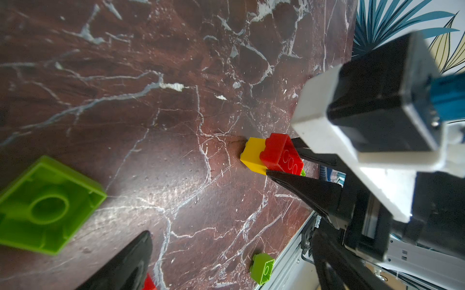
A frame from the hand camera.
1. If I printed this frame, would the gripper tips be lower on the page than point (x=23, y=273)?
No.
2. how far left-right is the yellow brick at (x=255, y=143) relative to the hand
1.1 inches right, roughly.
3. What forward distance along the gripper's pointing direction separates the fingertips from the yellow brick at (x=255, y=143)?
That'd be 4.5 inches.
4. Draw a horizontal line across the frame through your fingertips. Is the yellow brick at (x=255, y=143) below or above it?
The yellow brick at (x=255, y=143) appears above the fingertips in the frame.
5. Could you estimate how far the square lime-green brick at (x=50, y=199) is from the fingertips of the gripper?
About 3.8 inches straight-line.
